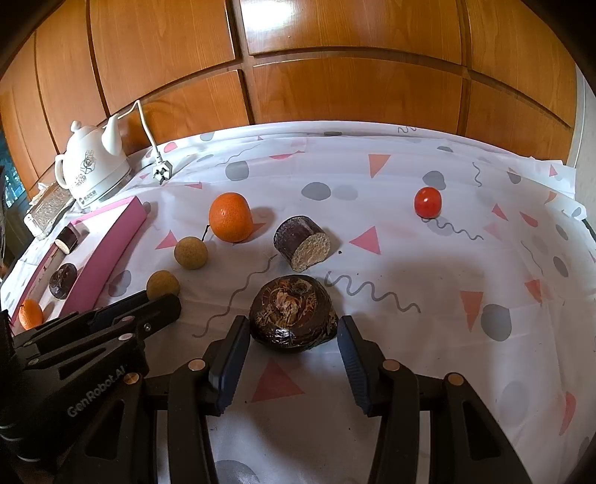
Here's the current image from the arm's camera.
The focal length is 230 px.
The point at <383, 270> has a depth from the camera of 156 mm.
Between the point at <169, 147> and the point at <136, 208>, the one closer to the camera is the point at <136, 208>.
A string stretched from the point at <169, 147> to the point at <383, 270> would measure 442 mm.
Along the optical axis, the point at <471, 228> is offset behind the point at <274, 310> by 59 mm.
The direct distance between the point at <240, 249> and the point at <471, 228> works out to 220 mm.
